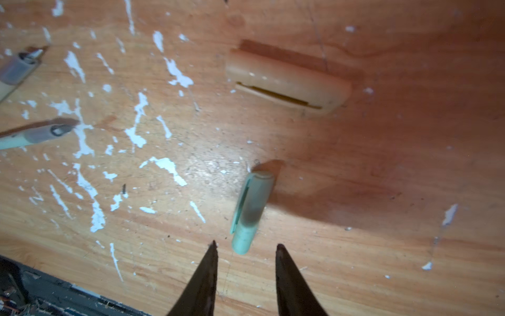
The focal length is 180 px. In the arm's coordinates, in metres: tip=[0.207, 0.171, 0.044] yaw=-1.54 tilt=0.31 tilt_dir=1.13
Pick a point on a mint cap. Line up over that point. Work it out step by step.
Mint cap: at (252, 211)
Going straight down, the gripper lands at: (252, 230)
Offset right in the picture: about 0.000 m
Offset up in the picture: about 0.013 m
Picture right, in the arm's axes = (cos(yaw), sin(yaw)) = (cos(-1.54), sin(-1.54)) = (0.031, -1.000)
Picture up, in the arm's axes = (-sin(yaw), cos(yaw)) = (1.000, 0.031)
Move = offset right * picture right + offset up * picture up = 0.000 * (0.031, -1.000) + 0.013 * (1.000, 0.031) = (0.013, 0.000) m
Target = tip + move = (0.207, 0.171) + (0.013, 0.000) = (0.220, 0.171) m
Distance to move = sqrt(0.013^2 + 0.000^2) = 0.013 m
Lined up before the move (within 0.02 m)? 0.013 < 0.02, so yes
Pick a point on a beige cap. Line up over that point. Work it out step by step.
Beige cap: at (287, 79)
Going straight down, the gripper lands at: (252, 230)
Offset right in the picture: about 0.016 m
Offset up in the picture: about 0.083 m
Picture right, in the arm's axes = (cos(yaw), sin(yaw)) = (cos(-1.54), sin(-1.54)) = (0.031, -1.000)
Picture up, in the arm's axes = (-sin(yaw), cos(yaw)) = (1.000, 0.031)
Move = offset right * picture right + offset up * picture up = 0.016 * (0.031, -1.000) + 0.083 * (1.000, 0.031) = (0.083, -0.013) m
Target = tip + move = (0.207, 0.171) + (0.083, -0.013) = (0.290, 0.158) m
Distance to move = sqrt(0.083^2 + (-0.013)^2) = 0.084 m
Lined up before the move (within 0.02 m)? 0.084 >= 0.02, so no
